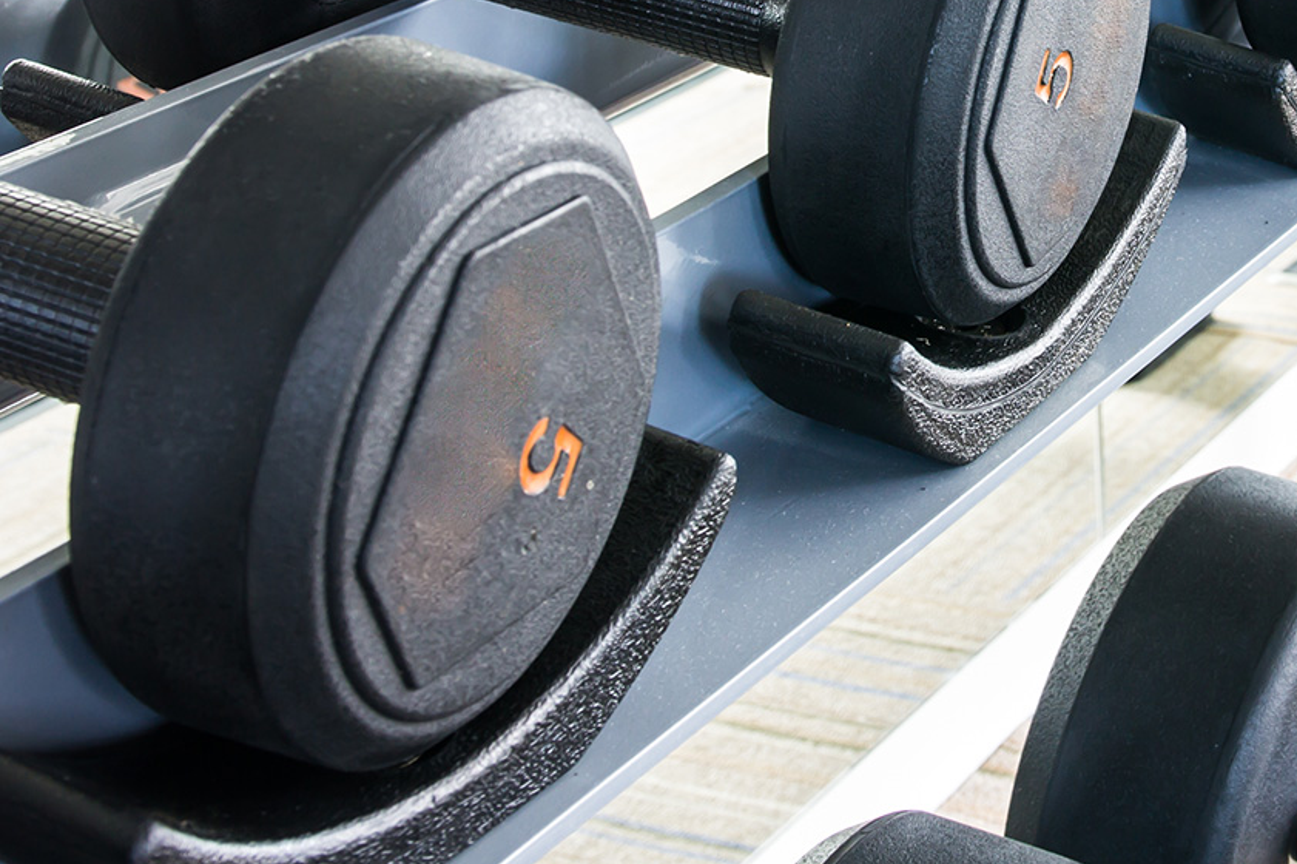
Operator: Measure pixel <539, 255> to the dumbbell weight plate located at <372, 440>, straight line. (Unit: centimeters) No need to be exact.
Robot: Around 4 cm
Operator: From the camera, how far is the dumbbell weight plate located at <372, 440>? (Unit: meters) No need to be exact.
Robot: Around 0.52 m
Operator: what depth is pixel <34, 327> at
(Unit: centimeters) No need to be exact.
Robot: Around 58 cm
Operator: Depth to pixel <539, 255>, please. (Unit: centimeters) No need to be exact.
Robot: Around 54 cm
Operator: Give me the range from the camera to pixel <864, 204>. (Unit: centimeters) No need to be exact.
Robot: Around 64 cm
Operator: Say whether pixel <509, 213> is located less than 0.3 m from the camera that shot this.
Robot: No
